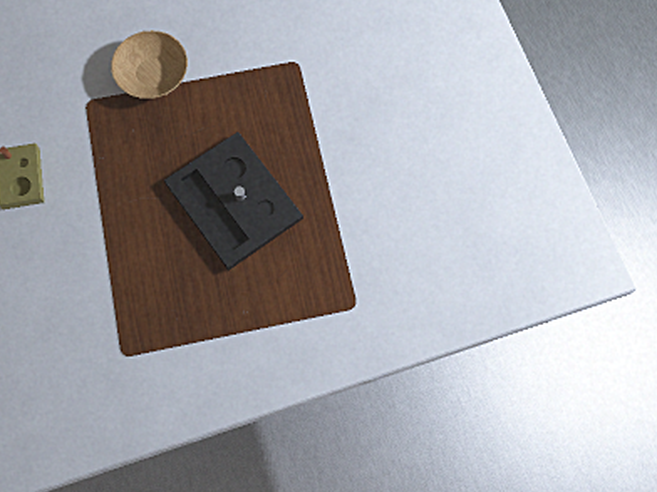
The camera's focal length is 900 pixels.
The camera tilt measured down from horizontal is 73 deg.
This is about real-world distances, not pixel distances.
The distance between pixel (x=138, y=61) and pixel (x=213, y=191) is 21 centimeters.
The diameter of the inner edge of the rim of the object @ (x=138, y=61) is 9 centimeters.
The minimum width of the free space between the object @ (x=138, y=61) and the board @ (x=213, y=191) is 9 centimeters.
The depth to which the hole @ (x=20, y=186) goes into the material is 1 centimeter.
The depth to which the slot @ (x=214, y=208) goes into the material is 1 centimeter.
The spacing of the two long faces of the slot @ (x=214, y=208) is 2 centimeters.
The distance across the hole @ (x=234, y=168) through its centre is 3 centimeters.
